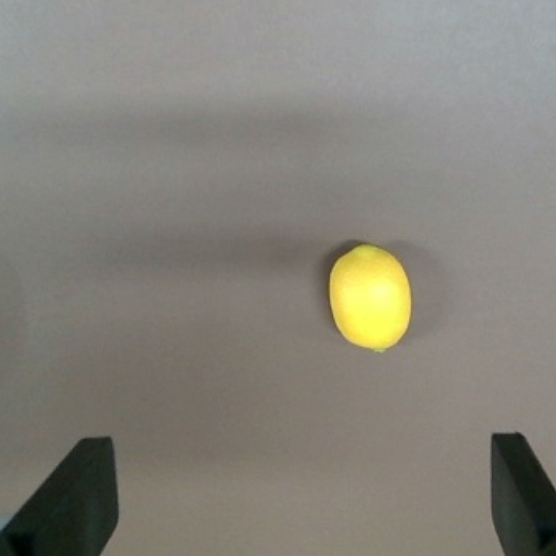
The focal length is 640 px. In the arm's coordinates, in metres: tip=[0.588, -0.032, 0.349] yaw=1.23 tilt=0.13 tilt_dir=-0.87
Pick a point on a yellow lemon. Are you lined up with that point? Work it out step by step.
Yellow lemon: pixel (370, 297)
Going straight down, the gripper lands at: (358, 184)
Offset right in the image ≈ 0.010 m
Offset up in the image ≈ -0.075 m
Image right, in the arm's axes = (cos(yaw), sin(yaw)) = (cos(1.23), sin(1.23)) = (0.334, 0.942)
Image up, in the arm's axes = (-sin(yaw), cos(yaw)) = (-0.942, 0.334)
Move = offset right · image right + offset up · image up = 0.010 · (0.334, 0.942) + (-0.075) · (-0.942, 0.334) = (0.074, -0.016) m
New position = tip + move = (0.588, -0.032) + (0.074, -0.016) = (0.662, -0.048) m
Distance to move = √(0.074² + (-0.016)²) = 0.076 m
Lined up (within 0.02 m)? 0.076 ≥ 0.02, so no
